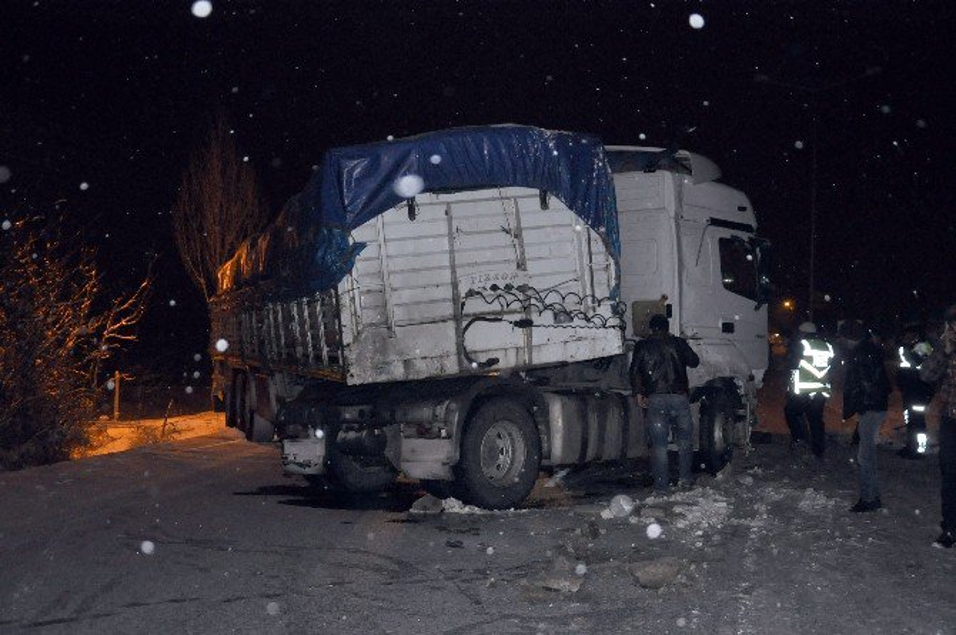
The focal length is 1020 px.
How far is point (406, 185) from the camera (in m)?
9.14
